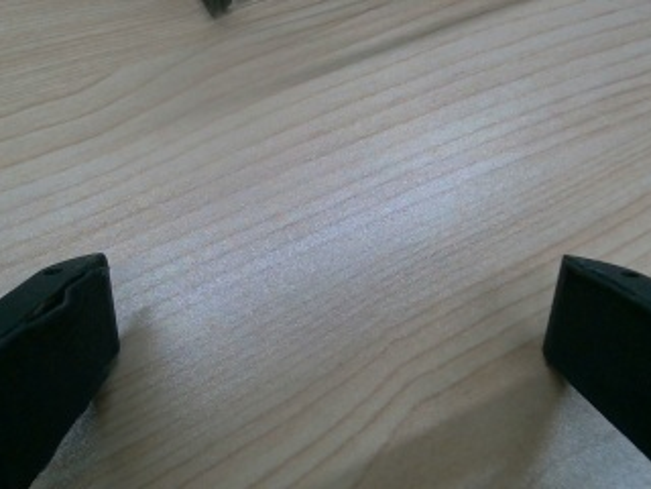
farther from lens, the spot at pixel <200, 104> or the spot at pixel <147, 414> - the spot at pixel <200, 104>
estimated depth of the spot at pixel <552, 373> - 10.0 centimeters
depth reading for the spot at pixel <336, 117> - 12.7 centimeters
